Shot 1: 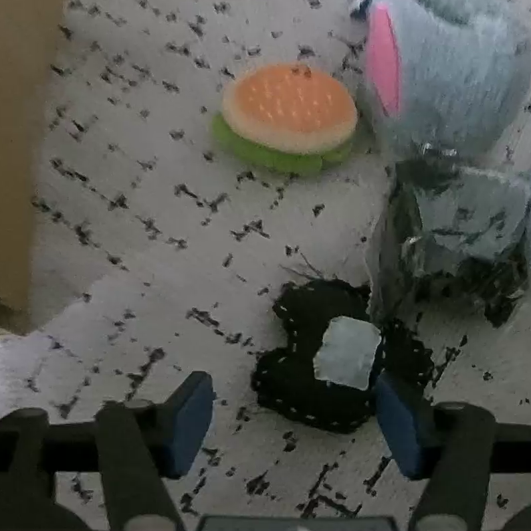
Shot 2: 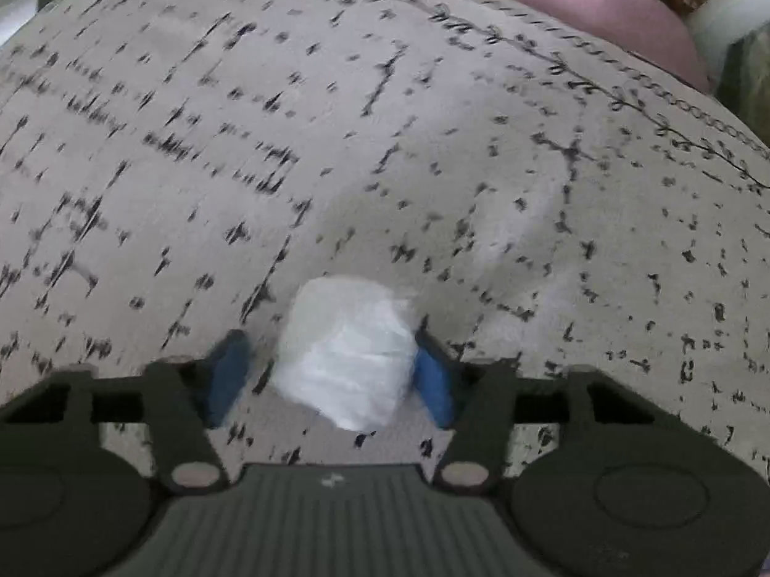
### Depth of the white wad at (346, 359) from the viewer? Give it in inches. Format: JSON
{"result_in": 5.1}

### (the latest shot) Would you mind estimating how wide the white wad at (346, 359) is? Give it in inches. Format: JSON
{"result_in": 1.7}

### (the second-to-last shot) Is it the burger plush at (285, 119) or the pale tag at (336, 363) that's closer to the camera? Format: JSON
{"result": "pale tag"}

